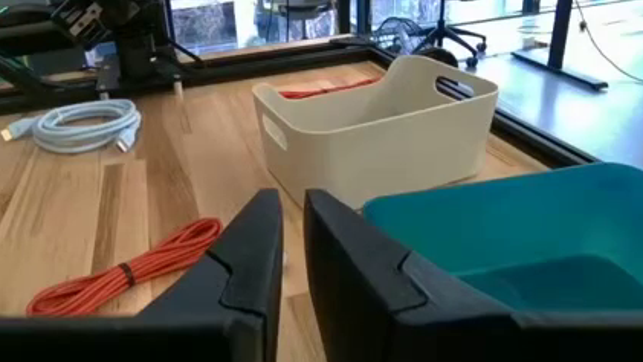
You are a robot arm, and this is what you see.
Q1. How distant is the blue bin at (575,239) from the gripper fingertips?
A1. 31.0 centimetres

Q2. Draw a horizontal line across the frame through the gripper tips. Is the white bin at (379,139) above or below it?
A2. above

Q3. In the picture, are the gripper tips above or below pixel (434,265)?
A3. above

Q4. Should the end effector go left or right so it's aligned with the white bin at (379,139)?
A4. right

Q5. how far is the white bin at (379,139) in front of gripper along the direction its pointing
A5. 25.9 centimetres

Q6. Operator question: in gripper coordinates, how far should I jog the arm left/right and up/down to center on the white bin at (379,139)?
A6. right by 8.9 centimetres, down by 9.1 centimetres

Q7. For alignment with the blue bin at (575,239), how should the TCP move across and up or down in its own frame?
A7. right by 20.8 centimetres, down by 13.4 centimetres

